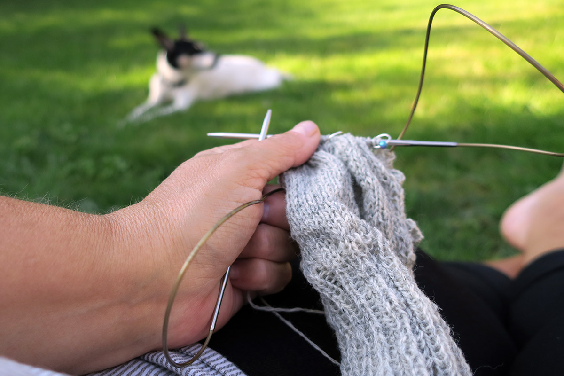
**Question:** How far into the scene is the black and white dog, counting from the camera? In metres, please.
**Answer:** 1.93 metres.

